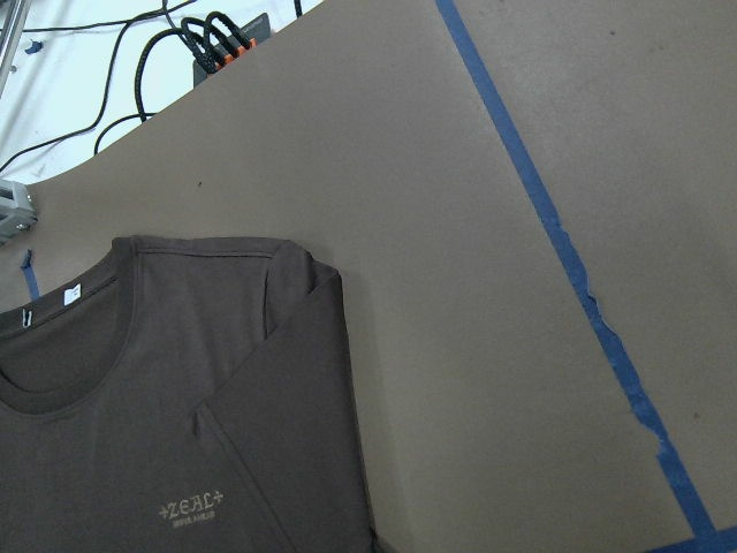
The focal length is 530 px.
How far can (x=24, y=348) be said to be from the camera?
44.9cm

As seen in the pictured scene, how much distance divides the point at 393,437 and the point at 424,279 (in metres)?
0.098

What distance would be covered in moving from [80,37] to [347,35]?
0.446 metres

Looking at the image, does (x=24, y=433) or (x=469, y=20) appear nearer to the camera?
(x=469, y=20)

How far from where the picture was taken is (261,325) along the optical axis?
14.43 inches

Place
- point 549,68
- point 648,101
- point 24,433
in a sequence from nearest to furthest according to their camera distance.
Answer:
point 648,101 < point 549,68 < point 24,433

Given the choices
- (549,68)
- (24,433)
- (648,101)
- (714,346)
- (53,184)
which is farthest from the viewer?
(53,184)

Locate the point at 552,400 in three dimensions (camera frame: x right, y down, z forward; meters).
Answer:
(0.101, 0.069, 0.294)

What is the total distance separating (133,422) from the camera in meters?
0.396

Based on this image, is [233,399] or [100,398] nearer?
[233,399]

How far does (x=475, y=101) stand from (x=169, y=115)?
0.248 metres

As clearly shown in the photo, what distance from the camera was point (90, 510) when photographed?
0.397 metres

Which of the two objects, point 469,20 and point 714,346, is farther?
point 469,20

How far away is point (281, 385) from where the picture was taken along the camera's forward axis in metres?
0.354

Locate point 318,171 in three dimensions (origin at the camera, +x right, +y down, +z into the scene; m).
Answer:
(-0.036, -0.073, 0.372)

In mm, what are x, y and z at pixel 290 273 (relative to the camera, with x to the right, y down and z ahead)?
(-54, -1, 360)

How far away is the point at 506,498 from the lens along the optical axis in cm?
29.5

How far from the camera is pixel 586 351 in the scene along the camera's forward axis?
0.957 feet

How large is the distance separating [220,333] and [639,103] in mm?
306

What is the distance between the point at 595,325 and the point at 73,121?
0.618 m

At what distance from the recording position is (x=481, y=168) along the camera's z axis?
0.329m

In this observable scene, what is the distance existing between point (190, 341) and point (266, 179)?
131mm

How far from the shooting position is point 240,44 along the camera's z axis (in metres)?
0.509
